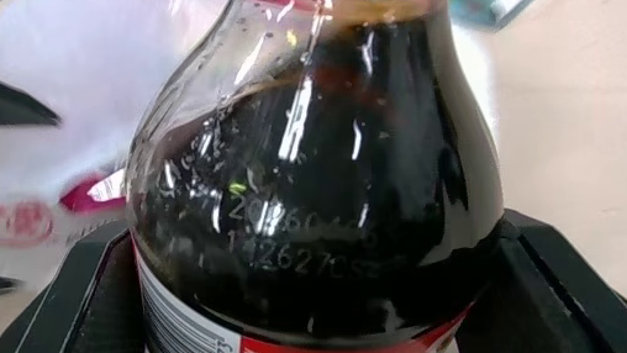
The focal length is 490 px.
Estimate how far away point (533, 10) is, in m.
0.30
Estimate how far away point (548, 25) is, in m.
0.28
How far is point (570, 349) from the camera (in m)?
0.06
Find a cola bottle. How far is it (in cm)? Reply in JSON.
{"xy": [282, 320], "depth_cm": 5.9}
